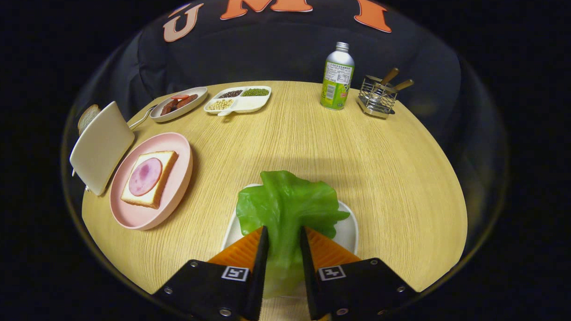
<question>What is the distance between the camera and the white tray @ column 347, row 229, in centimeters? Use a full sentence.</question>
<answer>In this image, the depth of the white tray @ column 347, row 229 is roughly 15.1cm.</answer>
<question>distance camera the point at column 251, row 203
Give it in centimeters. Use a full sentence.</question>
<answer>Seen from the camera, the point at column 251, row 203 lies at a depth of 14.8cm.</answer>
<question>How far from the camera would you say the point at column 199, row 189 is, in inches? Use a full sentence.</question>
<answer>From the lens, the point at column 199, row 189 is about 7.6in away.</answer>
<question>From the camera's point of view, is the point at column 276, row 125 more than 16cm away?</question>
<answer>yes</answer>
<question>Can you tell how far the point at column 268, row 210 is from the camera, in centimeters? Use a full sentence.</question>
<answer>The camera sees the point at column 268, row 210 at a depth of 14.0cm.</answer>
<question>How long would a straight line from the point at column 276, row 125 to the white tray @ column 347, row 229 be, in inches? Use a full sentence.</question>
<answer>The 3D distance between the point at column 276, row 125 and the white tray @ column 347, row 229 comes to 9.4in.</answer>
